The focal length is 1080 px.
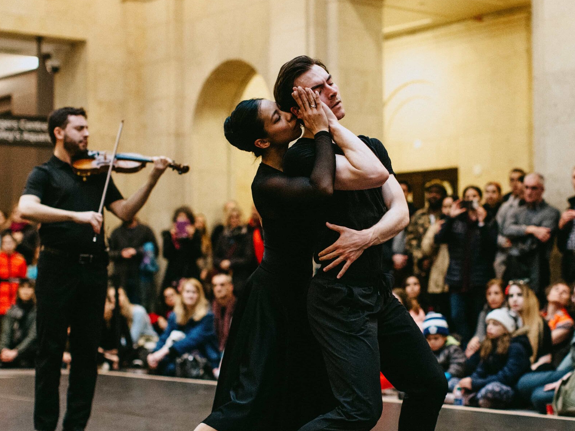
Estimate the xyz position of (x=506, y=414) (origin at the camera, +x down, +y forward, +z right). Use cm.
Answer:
(142, 766, 156)

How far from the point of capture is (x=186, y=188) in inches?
638

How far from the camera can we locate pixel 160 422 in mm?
7489

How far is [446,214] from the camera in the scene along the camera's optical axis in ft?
36.0

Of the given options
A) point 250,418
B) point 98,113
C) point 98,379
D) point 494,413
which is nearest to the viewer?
point 250,418

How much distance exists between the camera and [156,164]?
19.3 ft

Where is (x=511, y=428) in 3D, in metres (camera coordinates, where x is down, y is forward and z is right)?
(1.37, 6.89, 1.44)

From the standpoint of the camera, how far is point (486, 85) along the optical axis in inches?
647

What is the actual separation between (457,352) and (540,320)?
2.68 feet

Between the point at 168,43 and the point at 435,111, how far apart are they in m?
4.36

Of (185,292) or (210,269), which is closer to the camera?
(185,292)

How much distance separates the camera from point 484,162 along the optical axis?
16.4 m

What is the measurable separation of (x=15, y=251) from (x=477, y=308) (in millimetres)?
6310

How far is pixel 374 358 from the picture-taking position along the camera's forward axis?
4.19 meters

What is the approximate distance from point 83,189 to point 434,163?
11.4 meters

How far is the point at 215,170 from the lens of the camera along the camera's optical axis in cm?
1640

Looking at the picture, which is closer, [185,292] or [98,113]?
[185,292]

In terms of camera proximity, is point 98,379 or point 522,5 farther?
point 522,5

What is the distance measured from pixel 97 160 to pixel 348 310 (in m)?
2.71

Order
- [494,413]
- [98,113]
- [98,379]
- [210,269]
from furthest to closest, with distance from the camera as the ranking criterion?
1. [98,113]
2. [210,269]
3. [98,379]
4. [494,413]

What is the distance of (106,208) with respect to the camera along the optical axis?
22.2 ft

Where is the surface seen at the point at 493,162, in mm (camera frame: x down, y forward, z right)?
(-807, 16263, 3100)

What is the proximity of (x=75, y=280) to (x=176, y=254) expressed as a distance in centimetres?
793
